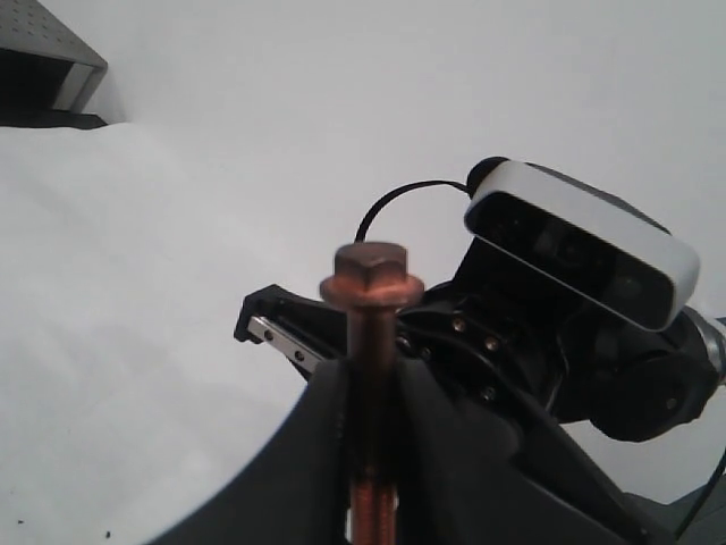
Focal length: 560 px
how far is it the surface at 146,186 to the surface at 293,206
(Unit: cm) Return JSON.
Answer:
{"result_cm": 18.7}
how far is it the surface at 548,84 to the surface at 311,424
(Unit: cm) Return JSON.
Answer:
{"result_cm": 67.1}
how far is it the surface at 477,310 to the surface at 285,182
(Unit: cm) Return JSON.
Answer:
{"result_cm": 59.2}
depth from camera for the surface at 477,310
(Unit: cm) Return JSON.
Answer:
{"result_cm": 20.5}
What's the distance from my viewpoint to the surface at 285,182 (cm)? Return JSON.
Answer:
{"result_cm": 76.7}
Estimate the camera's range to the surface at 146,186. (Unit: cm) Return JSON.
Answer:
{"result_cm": 69.6}
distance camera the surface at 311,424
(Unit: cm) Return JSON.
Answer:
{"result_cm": 8.8}
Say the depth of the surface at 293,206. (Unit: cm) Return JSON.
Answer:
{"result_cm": 77.1}
